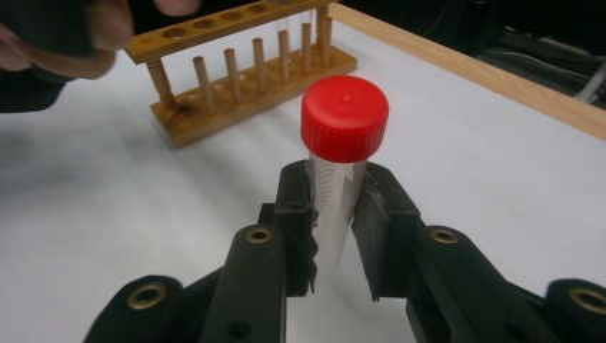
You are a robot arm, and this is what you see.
Question: Work out how far the red cap is from the camera's viewpoint. Measure in centimeters. A rough figure will do. Tell me briefly.
Answer: About 6 cm from the camera.

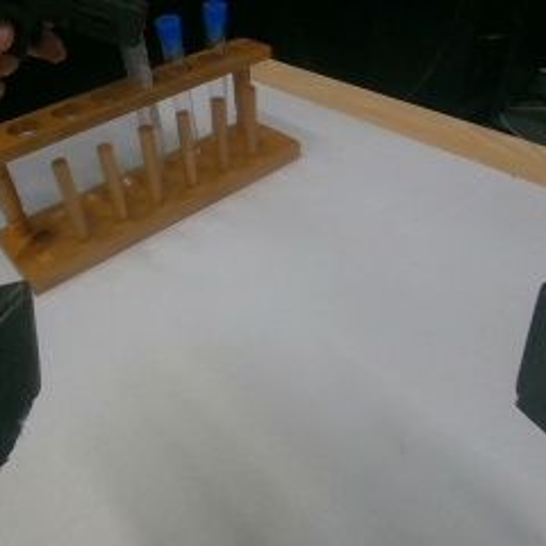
Question: Work out how far the wooden rack is from the camera's viewpoint. Measure in centimeters. A rough figure will do. Tell me briefly.
Answer: About 34 cm from the camera.

